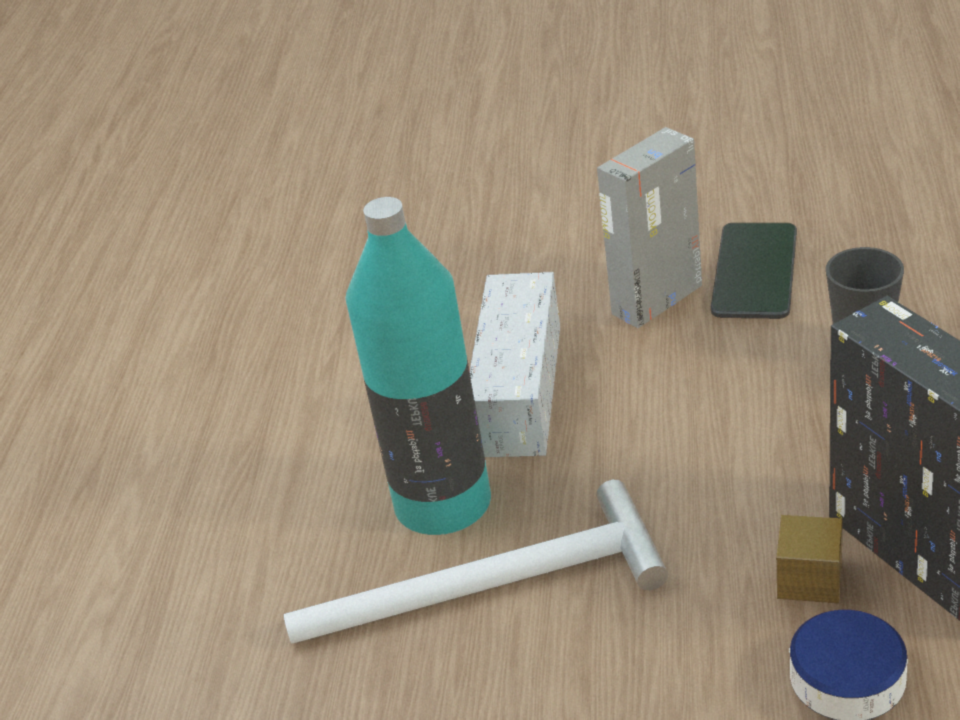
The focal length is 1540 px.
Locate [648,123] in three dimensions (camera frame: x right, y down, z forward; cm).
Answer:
(20.2, -28.3, 185.1)

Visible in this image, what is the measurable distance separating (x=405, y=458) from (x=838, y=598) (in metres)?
0.369

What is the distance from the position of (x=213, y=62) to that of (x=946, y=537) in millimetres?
1331

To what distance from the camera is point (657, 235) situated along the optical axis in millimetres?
1497

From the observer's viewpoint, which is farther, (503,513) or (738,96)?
(738,96)

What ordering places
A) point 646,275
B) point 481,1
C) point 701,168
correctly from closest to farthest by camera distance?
point 646,275 < point 701,168 < point 481,1

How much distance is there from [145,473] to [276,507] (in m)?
0.149

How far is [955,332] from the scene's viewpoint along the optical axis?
4.817 ft

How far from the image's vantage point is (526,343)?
1.430 meters

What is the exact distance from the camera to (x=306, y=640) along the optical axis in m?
1.269

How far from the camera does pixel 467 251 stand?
1687mm

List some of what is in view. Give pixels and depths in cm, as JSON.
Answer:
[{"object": "can", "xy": [848, 665], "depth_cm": 113.1}, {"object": "hammer", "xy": [497, 571], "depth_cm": 127.2}]

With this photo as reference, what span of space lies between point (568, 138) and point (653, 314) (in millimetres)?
381

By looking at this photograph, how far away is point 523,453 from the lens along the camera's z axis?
1.409 m

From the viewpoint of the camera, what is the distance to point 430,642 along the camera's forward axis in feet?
4.100

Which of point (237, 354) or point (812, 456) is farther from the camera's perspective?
point (237, 354)

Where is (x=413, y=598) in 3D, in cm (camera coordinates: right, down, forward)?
(-5.4, 19.5, 126.4)

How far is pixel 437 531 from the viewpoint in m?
1.343
